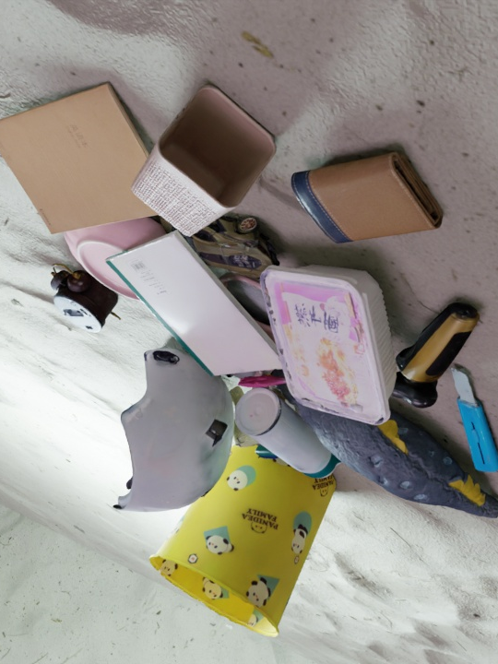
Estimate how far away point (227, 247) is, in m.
0.909
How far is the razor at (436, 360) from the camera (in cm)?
87.3
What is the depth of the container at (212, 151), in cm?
79.3
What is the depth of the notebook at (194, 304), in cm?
100.4
